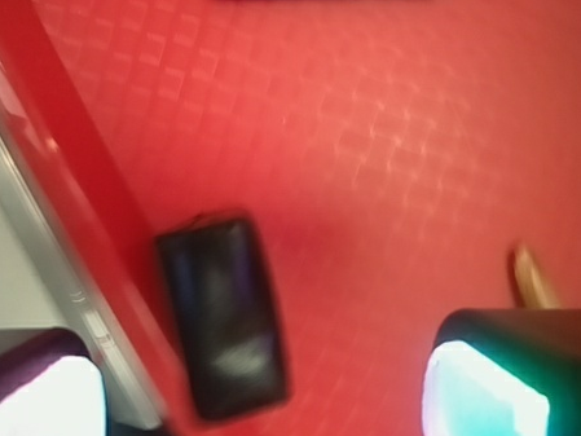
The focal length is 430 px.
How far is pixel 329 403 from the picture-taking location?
0.465ft

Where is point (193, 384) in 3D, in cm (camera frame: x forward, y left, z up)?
(8.9, 2.0, -3.5)

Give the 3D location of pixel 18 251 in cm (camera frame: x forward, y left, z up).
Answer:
(15.0, 10.2, -1.3)

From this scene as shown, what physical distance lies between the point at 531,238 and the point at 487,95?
0.155ft

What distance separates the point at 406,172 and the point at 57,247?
10.8 centimetres

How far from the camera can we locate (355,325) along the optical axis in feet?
0.453

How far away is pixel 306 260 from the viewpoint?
0.133 m

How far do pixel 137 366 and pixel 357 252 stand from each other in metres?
0.077

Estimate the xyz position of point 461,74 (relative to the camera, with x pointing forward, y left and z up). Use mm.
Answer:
(130, -52, 43)

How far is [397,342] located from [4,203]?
0.427ft

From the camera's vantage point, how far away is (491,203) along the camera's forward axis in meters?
0.137

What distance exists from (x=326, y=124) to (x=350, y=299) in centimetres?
5.4

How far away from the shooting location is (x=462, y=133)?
0.133 meters

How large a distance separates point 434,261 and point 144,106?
101mm

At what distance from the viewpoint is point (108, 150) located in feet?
0.402

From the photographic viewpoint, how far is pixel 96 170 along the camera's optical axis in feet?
0.385

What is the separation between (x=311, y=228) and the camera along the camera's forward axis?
0.132 m

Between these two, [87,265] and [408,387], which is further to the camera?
[408,387]

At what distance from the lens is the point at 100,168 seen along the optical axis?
11.9 cm
